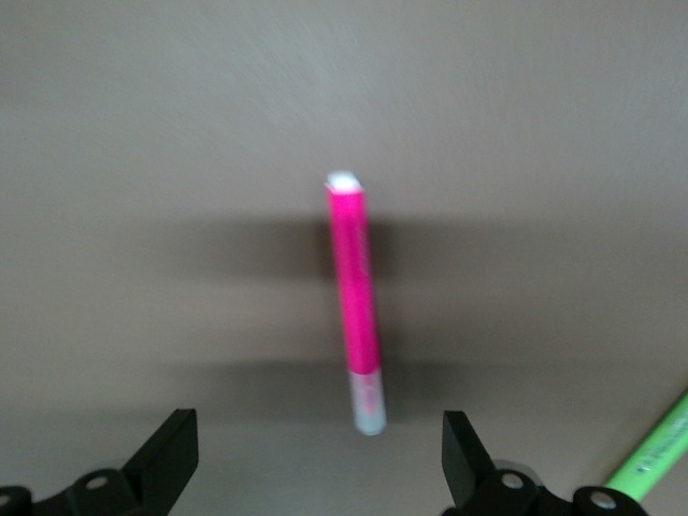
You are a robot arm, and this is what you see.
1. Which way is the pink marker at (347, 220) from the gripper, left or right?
right
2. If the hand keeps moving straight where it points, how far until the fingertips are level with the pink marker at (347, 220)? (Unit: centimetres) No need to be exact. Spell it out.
three centimetres
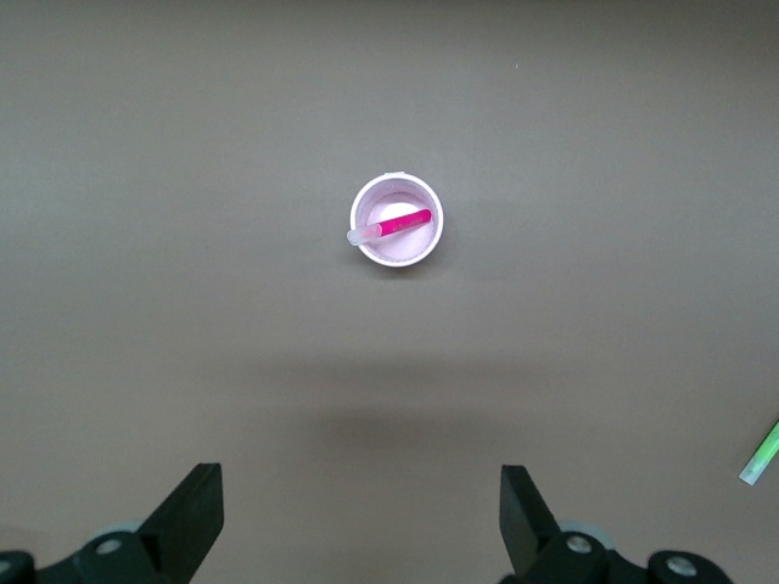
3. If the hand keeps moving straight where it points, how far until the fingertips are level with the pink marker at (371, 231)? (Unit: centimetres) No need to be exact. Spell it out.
thirty-one centimetres
